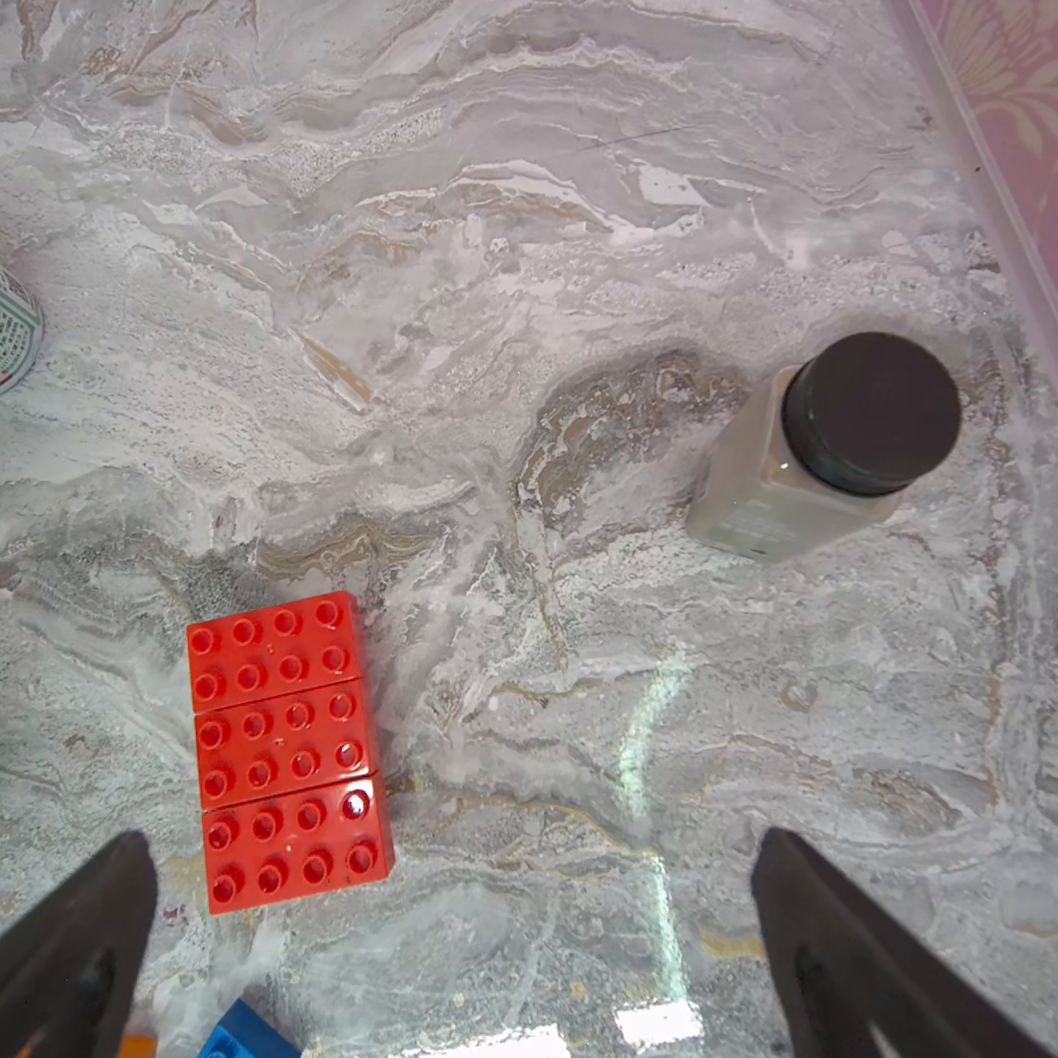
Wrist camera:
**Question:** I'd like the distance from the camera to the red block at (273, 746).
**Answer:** It's 23 cm away.

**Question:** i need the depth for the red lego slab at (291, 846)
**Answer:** I'd estimate 22 cm.

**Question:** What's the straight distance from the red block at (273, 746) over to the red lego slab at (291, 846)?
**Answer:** About 3 cm apart.

